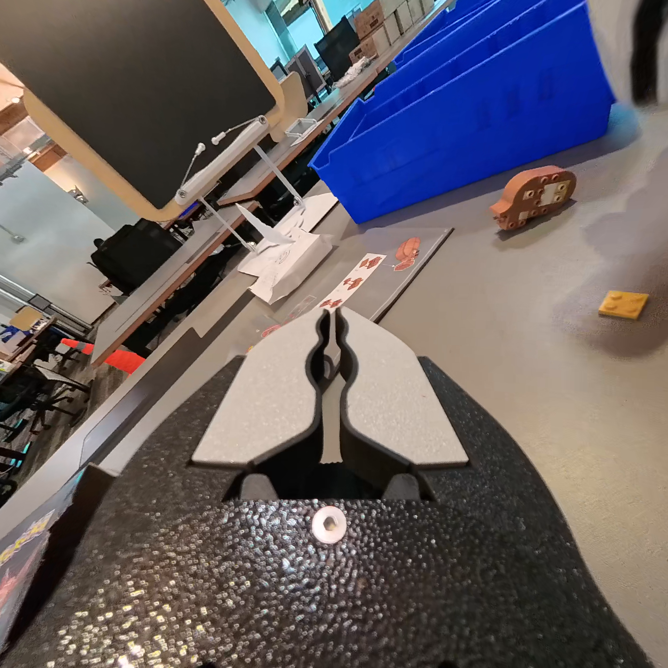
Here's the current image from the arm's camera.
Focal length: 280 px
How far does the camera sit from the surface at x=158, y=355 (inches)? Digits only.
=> 21.4
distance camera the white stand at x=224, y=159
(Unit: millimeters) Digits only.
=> 484
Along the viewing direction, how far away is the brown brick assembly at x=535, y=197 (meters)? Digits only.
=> 0.220
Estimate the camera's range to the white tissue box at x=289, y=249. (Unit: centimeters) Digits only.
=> 41.6
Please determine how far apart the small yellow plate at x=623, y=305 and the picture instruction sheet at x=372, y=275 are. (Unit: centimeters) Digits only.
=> 20.1
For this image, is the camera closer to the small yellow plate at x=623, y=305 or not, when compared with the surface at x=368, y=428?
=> no
